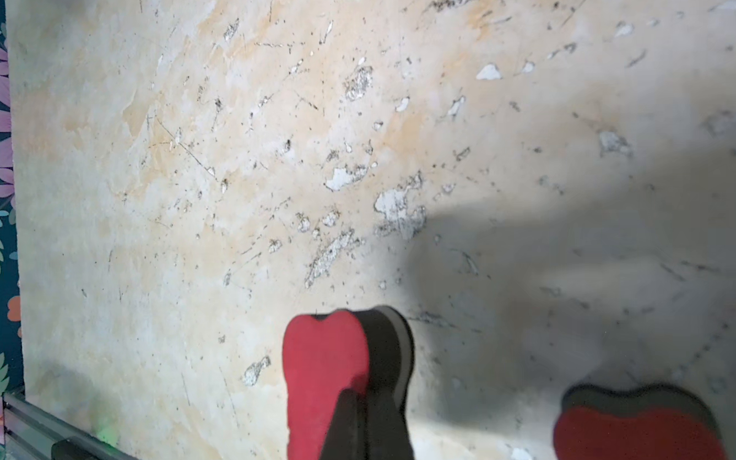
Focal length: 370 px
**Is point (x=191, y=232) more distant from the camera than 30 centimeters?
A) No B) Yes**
A

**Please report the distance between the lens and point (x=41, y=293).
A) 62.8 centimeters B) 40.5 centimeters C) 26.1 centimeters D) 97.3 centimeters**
B

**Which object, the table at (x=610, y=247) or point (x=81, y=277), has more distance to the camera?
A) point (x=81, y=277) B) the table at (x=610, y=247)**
A

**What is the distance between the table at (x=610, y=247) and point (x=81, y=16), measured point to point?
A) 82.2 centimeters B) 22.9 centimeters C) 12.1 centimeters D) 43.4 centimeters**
D

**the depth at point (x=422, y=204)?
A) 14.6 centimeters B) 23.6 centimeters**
A

